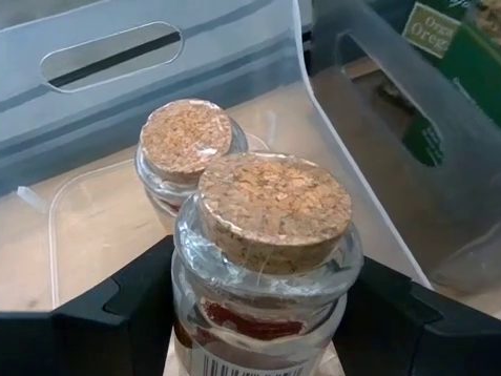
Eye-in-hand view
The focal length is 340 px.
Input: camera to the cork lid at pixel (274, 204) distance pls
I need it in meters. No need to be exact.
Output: 0.07 m.
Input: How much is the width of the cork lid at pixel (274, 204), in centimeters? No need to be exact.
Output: 3 cm.
